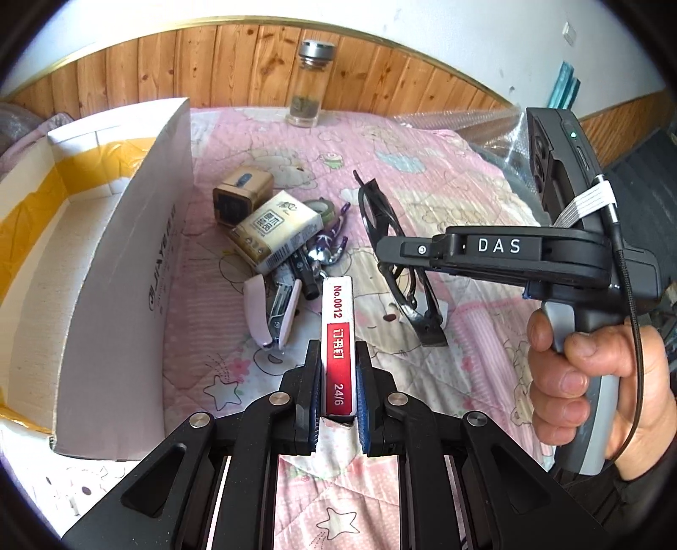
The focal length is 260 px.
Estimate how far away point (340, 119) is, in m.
0.523
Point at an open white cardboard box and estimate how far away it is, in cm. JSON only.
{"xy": [127, 262], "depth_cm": 11.5}
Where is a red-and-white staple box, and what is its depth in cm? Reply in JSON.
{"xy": [335, 309], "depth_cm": 11.7}
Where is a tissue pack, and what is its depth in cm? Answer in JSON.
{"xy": [275, 235], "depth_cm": 21.9}
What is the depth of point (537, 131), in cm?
10.0
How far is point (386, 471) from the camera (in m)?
0.152
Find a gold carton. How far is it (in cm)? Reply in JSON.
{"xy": [241, 197], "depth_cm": 22.7}
